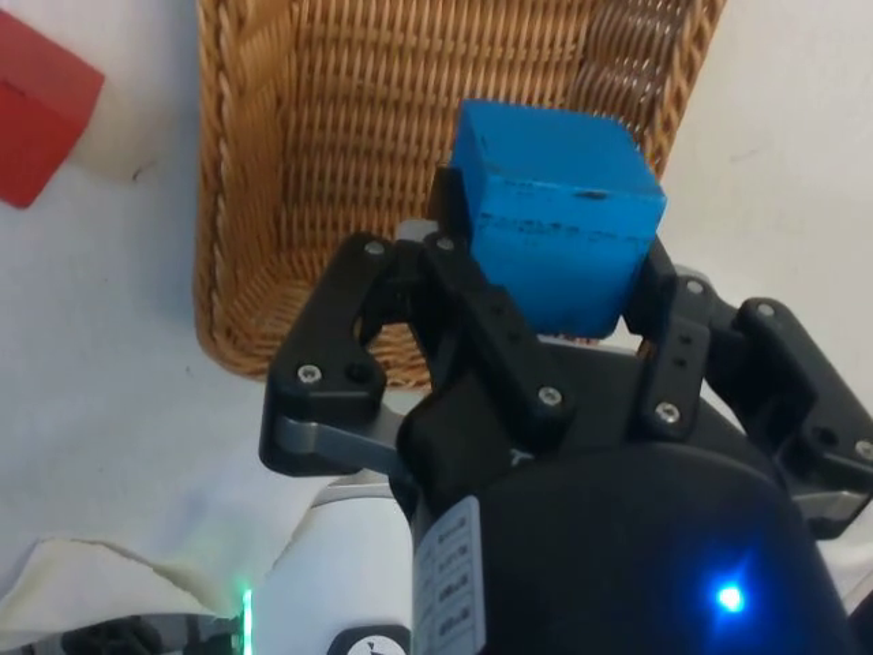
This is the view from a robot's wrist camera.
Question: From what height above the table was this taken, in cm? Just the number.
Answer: 36.6

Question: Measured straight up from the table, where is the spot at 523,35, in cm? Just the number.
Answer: 1.6

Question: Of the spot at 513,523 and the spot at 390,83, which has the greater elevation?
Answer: spot at 513,523

